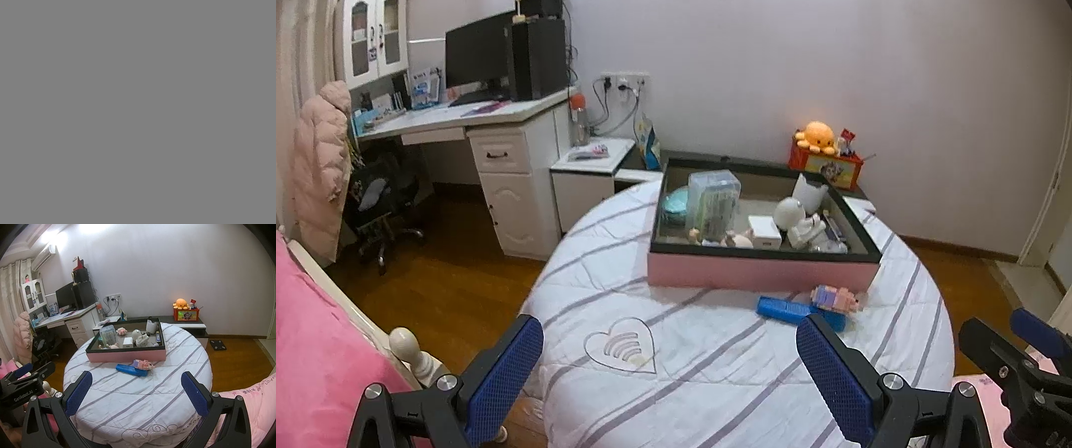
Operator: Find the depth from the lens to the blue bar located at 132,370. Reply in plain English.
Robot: Somewhere near 313 mm.
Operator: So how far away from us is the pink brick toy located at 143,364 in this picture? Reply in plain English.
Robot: Maybe 295 mm.
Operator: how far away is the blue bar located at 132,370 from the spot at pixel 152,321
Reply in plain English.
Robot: Straight line: 288 mm.
